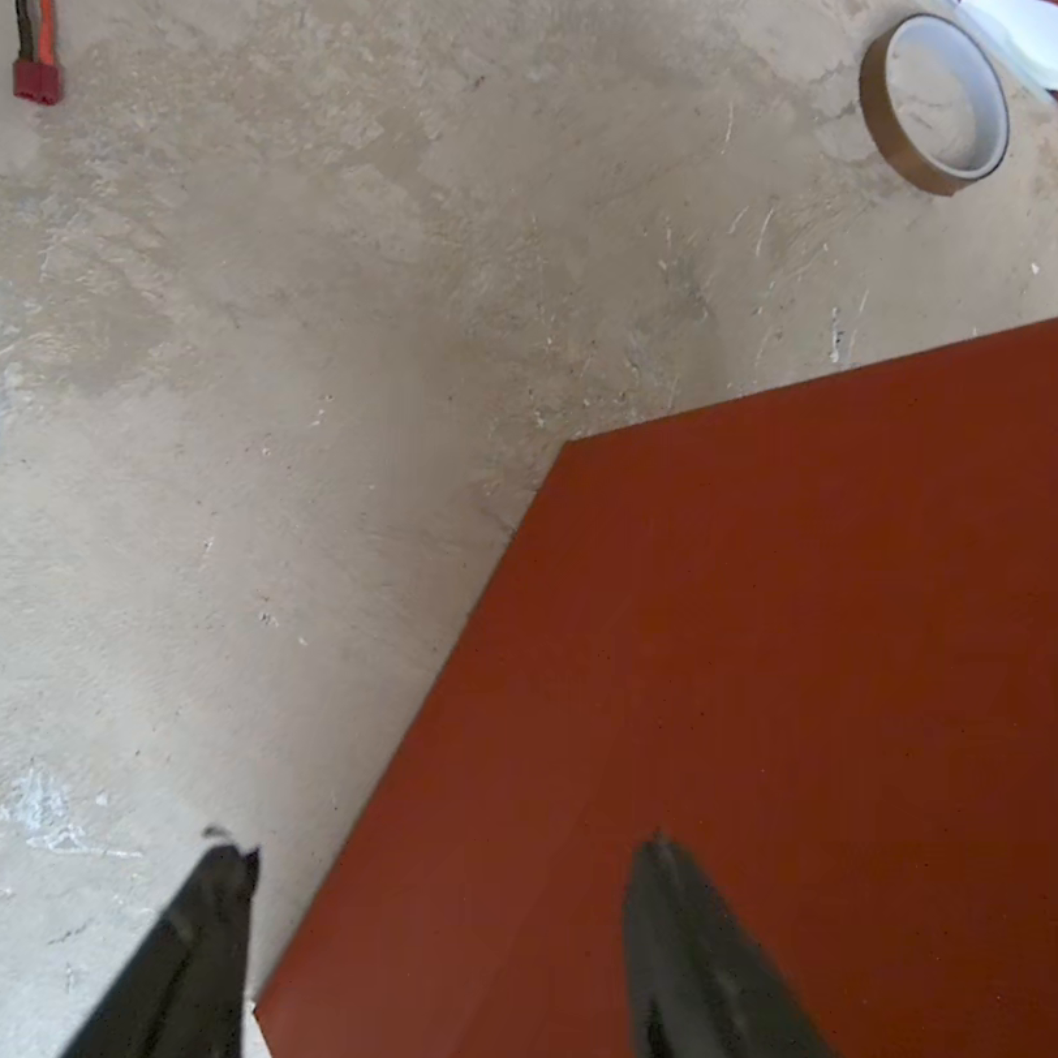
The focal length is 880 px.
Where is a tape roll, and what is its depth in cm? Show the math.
Pixel: (921, 52)
Endpoints: (891, 27), (975, 181)
Size in the image = √((975 − 891)² + (181 − 27)²) = 175 px
Actual size ≈ 8.8 cm
Depth = focal length × actual size ÷ size in the image = 880 × 8.8 ÷ 175 = 44.3 cm
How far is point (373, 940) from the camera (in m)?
0.241
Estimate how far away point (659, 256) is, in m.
0.384
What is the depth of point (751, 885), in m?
0.148
